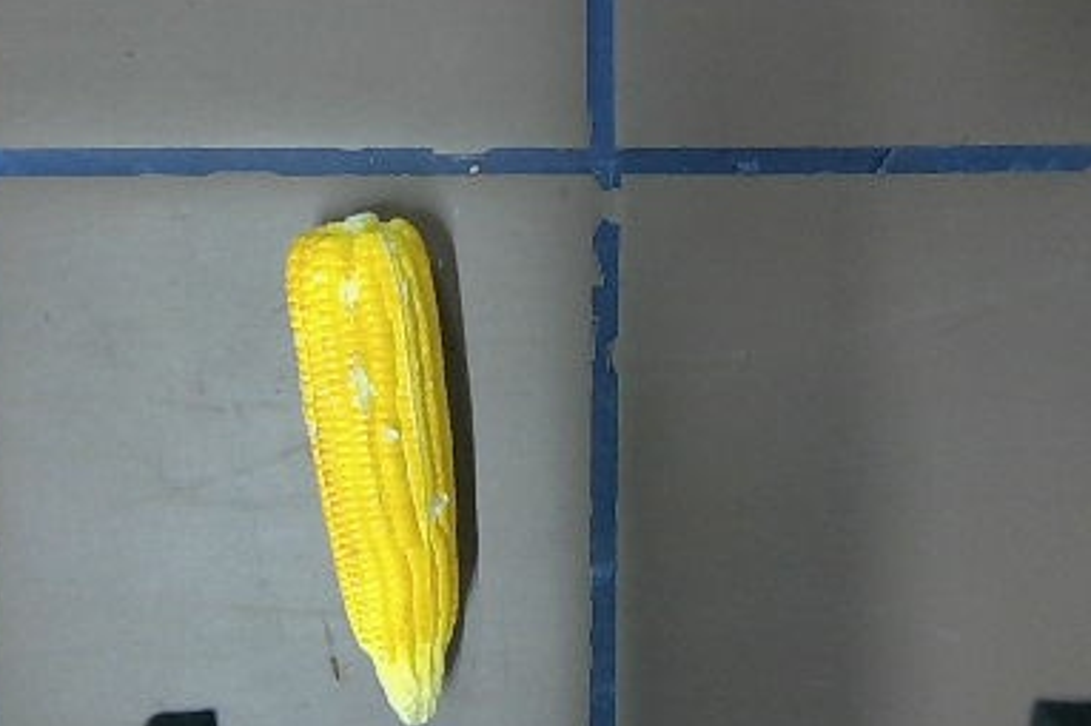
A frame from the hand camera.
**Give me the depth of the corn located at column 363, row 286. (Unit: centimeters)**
Approximately 44.8 cm

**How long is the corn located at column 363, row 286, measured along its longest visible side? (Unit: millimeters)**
Approximately 185 mm

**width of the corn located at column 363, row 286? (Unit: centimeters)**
Approximately 4.7 cm

